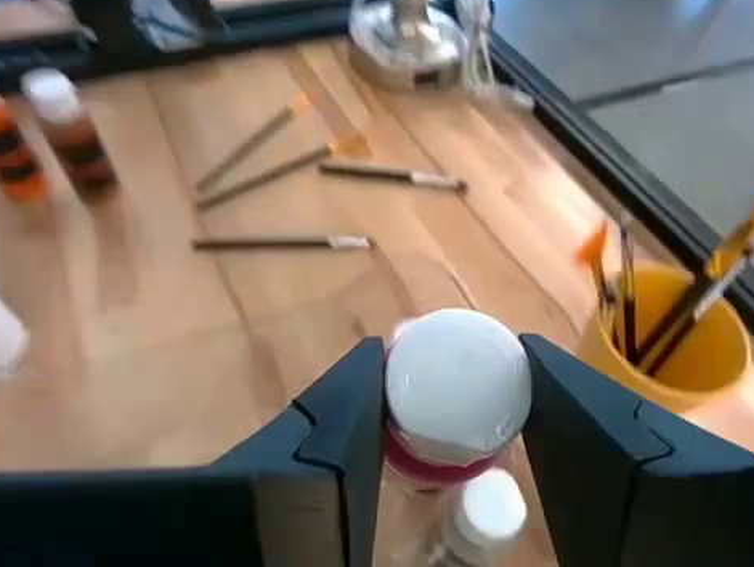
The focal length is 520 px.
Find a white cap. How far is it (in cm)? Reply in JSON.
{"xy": [50, 92], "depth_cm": 35.1}
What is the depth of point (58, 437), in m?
0.307
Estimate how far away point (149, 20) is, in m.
0.525
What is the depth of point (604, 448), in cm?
6.8
